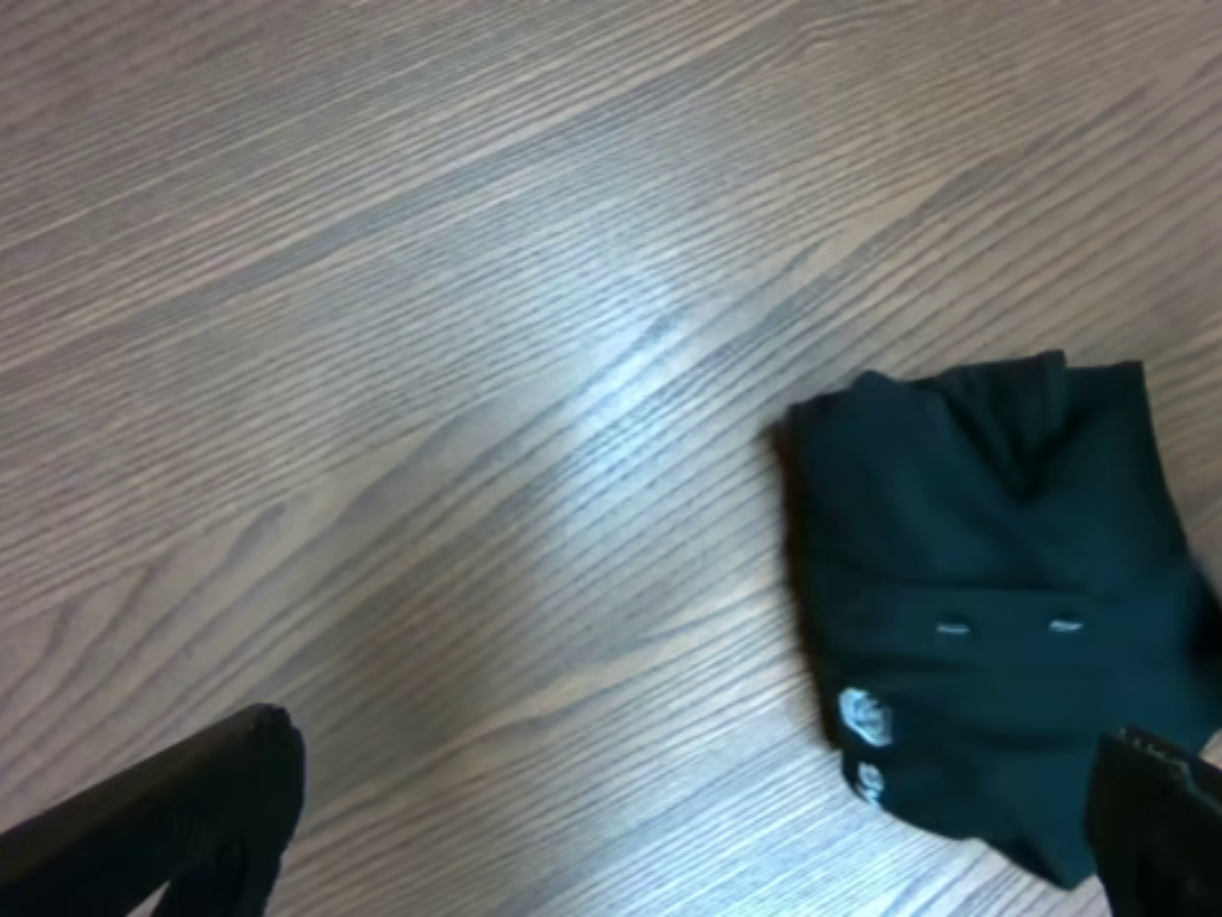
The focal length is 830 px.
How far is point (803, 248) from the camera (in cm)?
37.8
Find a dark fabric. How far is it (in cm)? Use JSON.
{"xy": [1011, 607], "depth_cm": 33.4}
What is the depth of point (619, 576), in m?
0.36
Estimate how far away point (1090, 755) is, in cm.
33.8
